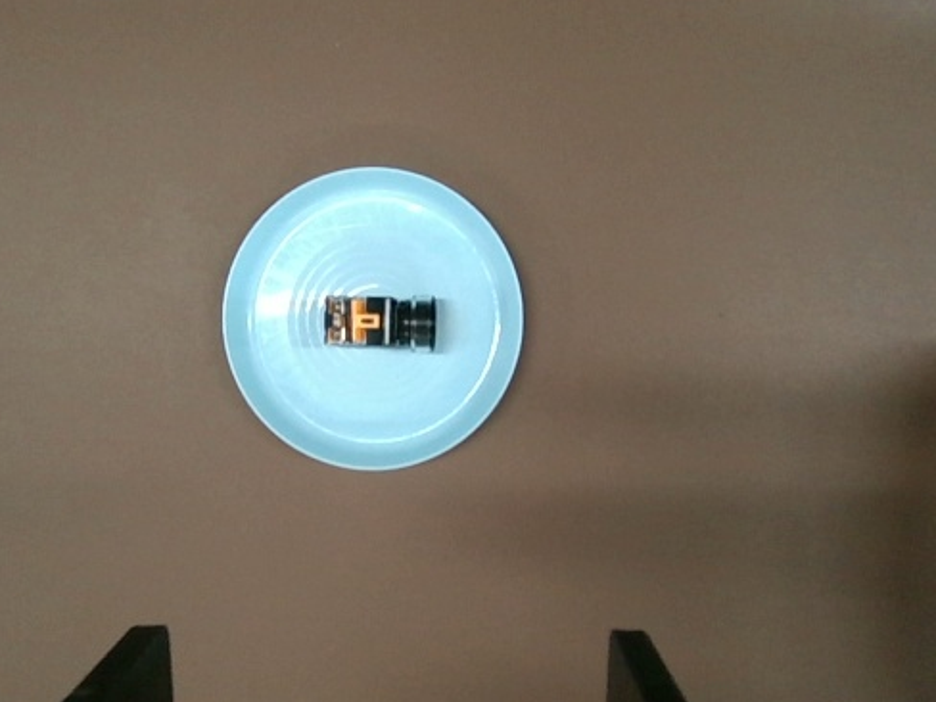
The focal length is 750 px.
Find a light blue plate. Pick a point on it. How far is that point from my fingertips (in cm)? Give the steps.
Where the fingertips would meet: pixel (389, 670), depth ≈ 16.4 cm
Light blue plate: pixel (363, 229), depth ≈ 46.7 cm
Ahead = object depth − fingertip depth = 46.7 − 16.4 = 30.3 cm
Right of the fingertips ≈ -3.5 cm
Down from the fingertips ≈ -16.3 cm
Distance = √(ahead² + right² + down²) = √(30.3² + (-3.5)² + (-16.3)²) = 34.6 cm
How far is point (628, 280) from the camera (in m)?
0.47
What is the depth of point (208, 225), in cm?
47.5
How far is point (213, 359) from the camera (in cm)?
48.0
